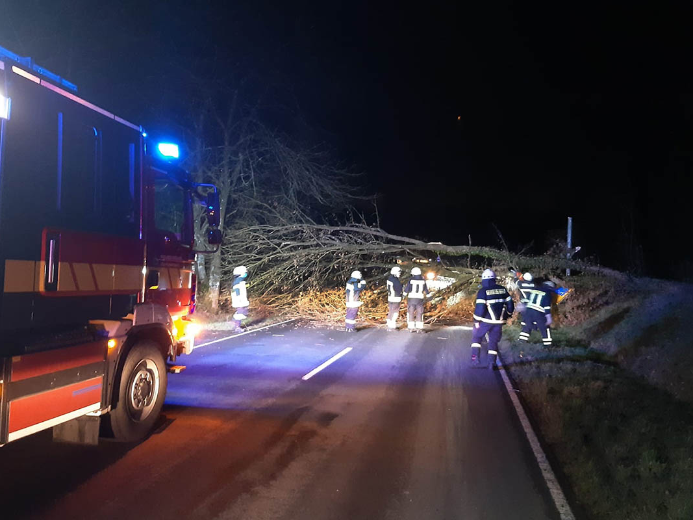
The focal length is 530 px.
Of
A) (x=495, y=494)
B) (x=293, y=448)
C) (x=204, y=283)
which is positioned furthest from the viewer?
(x=204, y=283)

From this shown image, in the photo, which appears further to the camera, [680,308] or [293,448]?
[680,308]

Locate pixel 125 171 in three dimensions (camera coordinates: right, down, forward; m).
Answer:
(-2.10, -0.84, 4.99)

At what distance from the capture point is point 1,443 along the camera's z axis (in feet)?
11.5

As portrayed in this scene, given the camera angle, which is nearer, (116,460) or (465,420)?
(116,460)

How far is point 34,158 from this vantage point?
3.81m

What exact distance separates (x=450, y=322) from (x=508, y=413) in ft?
37.6

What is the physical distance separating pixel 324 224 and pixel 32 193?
1358 centimetres

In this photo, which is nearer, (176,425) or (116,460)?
(116,460)

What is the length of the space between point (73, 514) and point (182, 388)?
3764 mm

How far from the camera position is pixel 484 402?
728 centimetres

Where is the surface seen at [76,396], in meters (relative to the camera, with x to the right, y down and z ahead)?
(-2.18, 1.11, 4.23)

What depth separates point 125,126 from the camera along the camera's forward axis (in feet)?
16.4

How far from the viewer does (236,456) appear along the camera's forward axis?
15.9ft

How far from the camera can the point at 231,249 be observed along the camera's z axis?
1732 cm

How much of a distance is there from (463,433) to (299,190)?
507 inches

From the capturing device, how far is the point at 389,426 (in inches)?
237

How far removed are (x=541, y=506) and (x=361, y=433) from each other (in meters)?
2.12

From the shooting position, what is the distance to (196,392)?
23.4 feet

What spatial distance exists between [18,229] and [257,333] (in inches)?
406

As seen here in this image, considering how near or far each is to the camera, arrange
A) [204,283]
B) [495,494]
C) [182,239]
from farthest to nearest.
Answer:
[204,283] > [182,239] > [495,494]

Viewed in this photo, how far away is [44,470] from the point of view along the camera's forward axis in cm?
440

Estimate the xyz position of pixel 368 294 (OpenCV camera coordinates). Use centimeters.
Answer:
(75, 120, 1828)
